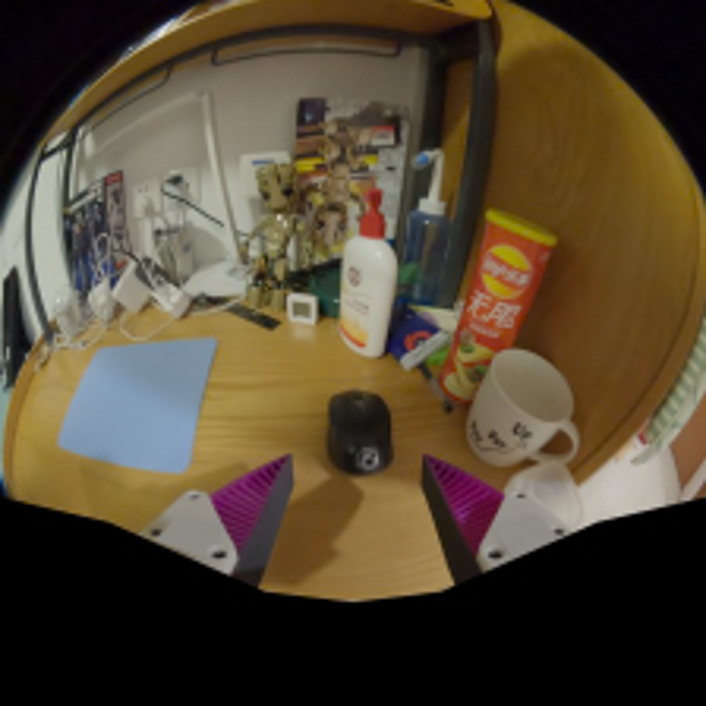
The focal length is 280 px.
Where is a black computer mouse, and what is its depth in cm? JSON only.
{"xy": [357, 423], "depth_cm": 23.7}
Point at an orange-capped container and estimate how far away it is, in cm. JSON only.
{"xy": [512, 256], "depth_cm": 18.9}
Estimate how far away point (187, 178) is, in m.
0.394
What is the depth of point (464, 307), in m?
0.259
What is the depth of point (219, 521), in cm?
8.1
